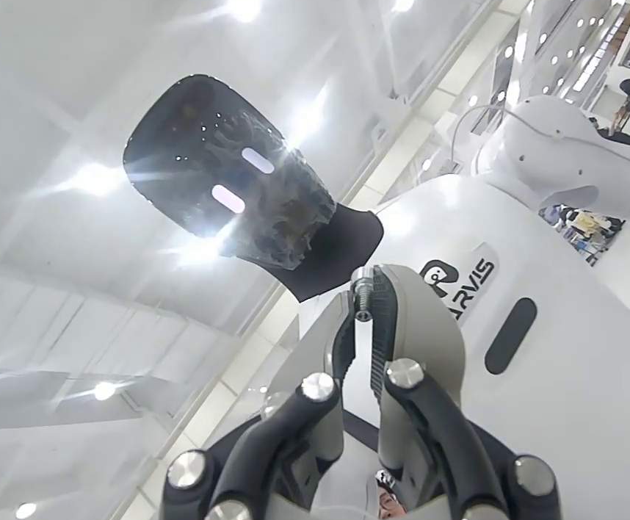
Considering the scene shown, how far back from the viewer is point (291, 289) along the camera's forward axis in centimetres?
43.0

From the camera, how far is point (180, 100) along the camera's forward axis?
36.9cm

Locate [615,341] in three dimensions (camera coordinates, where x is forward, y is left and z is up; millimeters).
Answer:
(271, -264, -70)

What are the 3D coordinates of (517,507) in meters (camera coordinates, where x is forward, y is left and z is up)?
(0.057, -0.038, -0.046)

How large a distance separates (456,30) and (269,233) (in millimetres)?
4821

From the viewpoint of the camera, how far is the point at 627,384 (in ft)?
0.866

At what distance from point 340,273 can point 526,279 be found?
17.1 centimetres

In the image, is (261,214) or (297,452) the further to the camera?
(261,214)

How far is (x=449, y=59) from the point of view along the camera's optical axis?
4.150 meters

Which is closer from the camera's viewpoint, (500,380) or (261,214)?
(500,380)

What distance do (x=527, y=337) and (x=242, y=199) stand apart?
0.299m

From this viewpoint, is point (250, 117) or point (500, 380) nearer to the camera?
point (500, 380)

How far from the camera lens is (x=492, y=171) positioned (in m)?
0.399

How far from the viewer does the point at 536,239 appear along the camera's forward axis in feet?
0.930

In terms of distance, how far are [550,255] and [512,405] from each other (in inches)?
5.12

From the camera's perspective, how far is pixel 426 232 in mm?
314

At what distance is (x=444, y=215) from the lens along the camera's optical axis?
32.1cm
